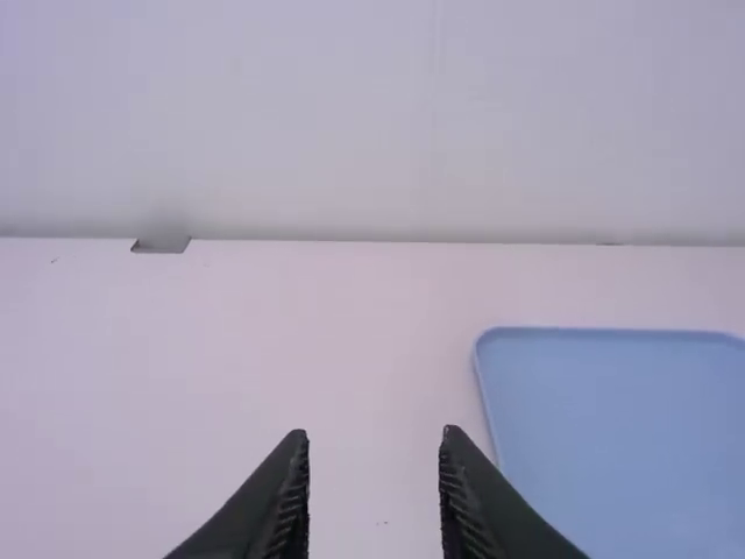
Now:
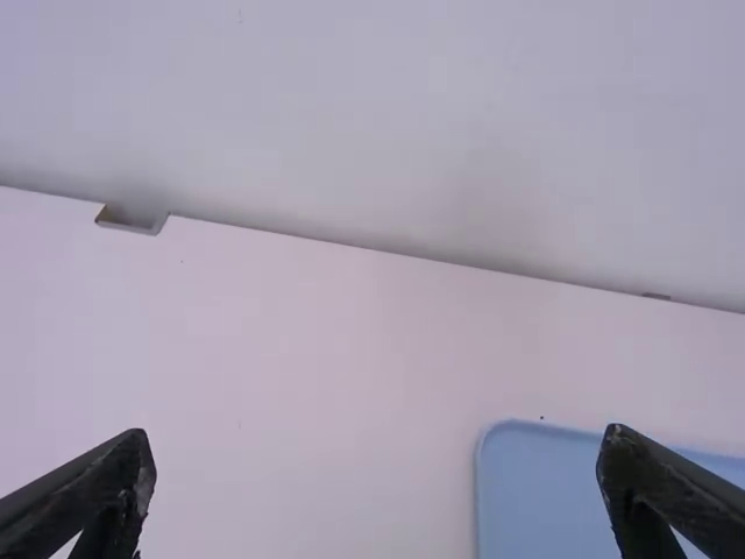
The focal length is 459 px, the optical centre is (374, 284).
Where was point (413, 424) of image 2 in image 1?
[416, 345]
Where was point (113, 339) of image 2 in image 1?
[155, 320]
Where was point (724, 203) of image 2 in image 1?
[630, 145]
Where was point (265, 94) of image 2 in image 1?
[260, 122]
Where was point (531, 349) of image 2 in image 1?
[508, 287]
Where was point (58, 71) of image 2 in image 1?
[103, 132]
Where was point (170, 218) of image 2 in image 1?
[192, 241]
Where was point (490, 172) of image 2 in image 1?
[442, 155]
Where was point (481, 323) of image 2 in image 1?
[461, 275]
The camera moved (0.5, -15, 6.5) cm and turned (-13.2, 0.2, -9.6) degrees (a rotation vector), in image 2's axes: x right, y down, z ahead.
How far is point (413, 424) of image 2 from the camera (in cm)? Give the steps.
Same point in image 1: (416, 345)
Lens distortion: small
Without the rotation = (416, 345) rotated by (13.2, -0.2, 9.6) degrees = (412, 245)
Shift in y = 245 - 424 = -179 px
Pixels from centre = 245 - 284 = -39 px
Depth = (focal length * move down - pixels from centre * move ahead) / shift = (459 * (-15) - (-39) * 6.5) / (-179) = (-6885 - (-253.5)) / (-179) = -6631.5 / (-179) = 37.0 cm
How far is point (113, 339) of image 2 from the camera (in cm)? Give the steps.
Same point in image 1: (155, 320)
Lens distortion: small
Without the rotation = (155, 320) rotated by (13.2, -0.2, 9.6) degrees = (155, 176)
Shift in y = 176 - 339 = -163 px
Pixels from centre = 176 - 284 = -108 px
Depth = (focal length * move down - pixels from centre * move ahead) / shift = (459 * (-15) - (-108) * 6.5) / (-163) = (-6885 - (-702)) / (-163) = -6183 / (-163) = 37.9 cm
